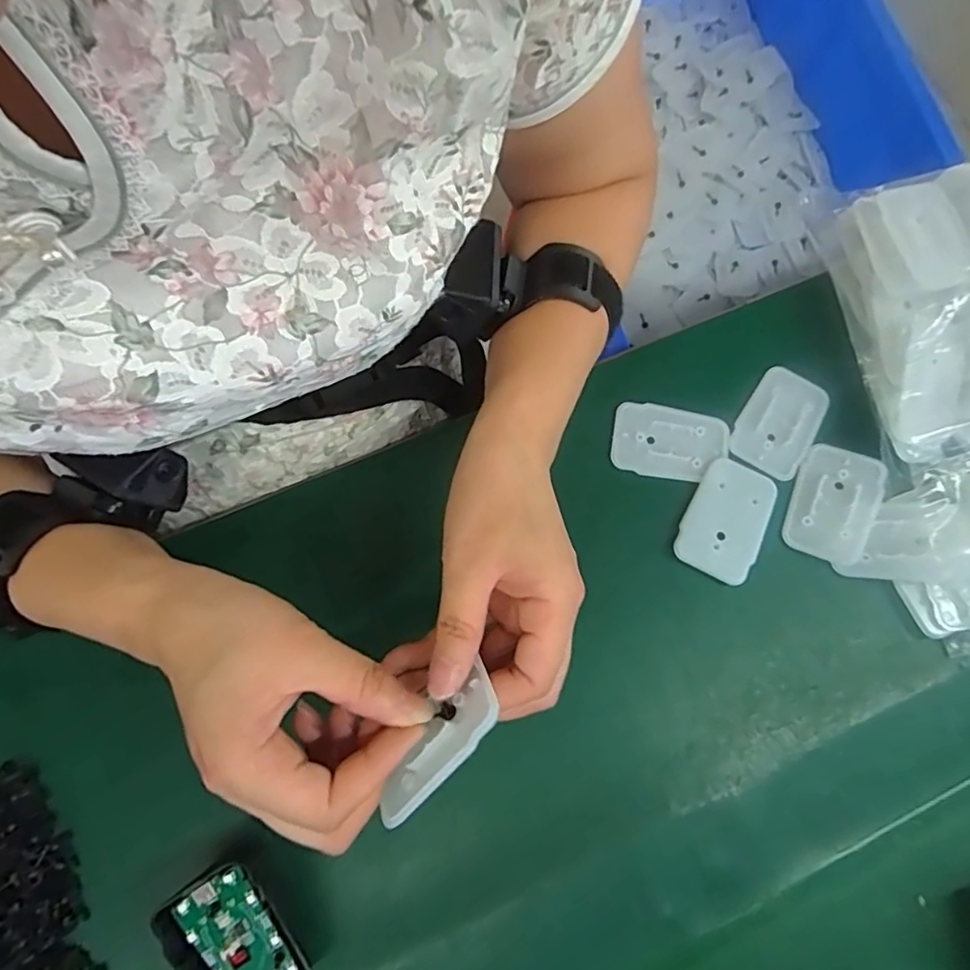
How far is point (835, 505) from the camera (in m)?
0.333
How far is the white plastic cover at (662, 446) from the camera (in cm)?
35.3
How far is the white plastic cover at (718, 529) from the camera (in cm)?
33.4
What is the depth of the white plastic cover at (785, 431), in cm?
35.6
